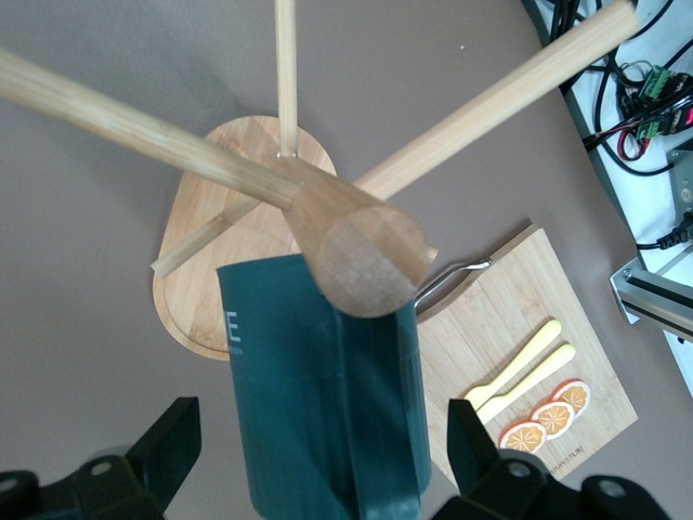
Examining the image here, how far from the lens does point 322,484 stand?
0.416 feet

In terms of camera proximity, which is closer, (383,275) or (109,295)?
(383,275)

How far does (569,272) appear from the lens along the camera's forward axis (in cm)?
46.2

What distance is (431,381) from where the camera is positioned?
0.44 m

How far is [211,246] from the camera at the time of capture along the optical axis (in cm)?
35.3

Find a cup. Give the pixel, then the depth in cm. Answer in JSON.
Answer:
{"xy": [322, 434], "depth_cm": 12.7}

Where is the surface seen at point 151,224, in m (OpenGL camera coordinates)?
(-0.164, 0.033, -0.344)

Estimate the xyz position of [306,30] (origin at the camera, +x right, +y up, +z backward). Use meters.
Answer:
(-0.034, 0.185, -0.329)

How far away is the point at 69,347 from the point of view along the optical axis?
356mm

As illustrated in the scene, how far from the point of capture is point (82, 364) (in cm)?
36.3

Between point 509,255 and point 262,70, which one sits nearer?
point 262,70

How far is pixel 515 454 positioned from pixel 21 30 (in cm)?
38.5

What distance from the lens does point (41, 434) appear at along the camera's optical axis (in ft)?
1.22

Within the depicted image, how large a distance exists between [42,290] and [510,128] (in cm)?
43.3

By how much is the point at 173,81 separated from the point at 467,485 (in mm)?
329

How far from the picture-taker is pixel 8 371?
349mm

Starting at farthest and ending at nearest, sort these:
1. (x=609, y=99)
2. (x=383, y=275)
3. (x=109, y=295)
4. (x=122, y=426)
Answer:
(x=609, y=99)
(x=122, y=426)
(x=109, y=295)
(x=383, y=275)

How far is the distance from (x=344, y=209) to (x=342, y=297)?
0.058ft
